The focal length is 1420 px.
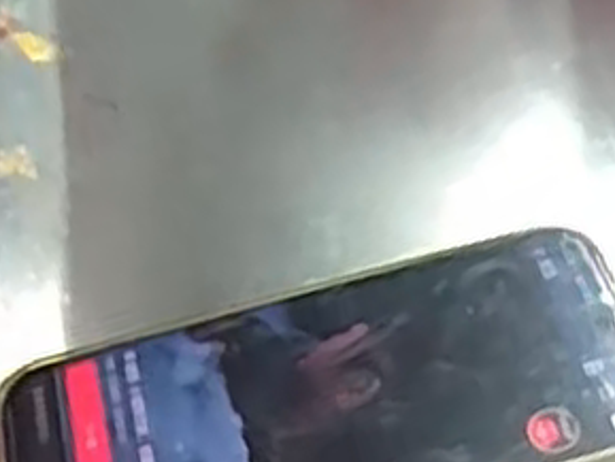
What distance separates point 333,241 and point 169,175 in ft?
0.201

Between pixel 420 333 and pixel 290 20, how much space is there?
156 millimetres

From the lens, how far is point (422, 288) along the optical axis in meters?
0.366

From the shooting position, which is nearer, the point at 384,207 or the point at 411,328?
the point at 411,328

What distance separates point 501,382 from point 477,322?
19 millimetres

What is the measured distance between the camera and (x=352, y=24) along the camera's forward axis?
0.468m

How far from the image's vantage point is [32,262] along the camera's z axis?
1.326 feet

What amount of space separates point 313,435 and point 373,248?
0.067 meters

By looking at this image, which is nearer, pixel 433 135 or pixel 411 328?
pixel 411 328

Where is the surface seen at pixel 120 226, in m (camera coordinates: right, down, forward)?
(-0.053, -0.001, 0.414)

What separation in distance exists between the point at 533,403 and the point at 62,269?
0.469 ft

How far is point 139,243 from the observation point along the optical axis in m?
0.407

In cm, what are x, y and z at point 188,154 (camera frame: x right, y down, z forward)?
(-3.5, -2.3, 43.1)

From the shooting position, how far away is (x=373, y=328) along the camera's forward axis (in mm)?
359

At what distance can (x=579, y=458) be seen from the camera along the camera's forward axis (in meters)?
0.324

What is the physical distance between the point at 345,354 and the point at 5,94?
0.158 m

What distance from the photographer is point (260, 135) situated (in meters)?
0.426

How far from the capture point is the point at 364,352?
0.355 m

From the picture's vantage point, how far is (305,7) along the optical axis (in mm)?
477

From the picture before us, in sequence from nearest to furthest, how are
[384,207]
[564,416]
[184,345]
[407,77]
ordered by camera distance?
[564,416]
[184,345]
[384,207]
[407,77]

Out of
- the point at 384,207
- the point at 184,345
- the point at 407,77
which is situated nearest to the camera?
the point at 184,345

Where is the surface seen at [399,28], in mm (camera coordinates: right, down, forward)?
(30, -66, 463)

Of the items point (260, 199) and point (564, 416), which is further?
point (260, 199)
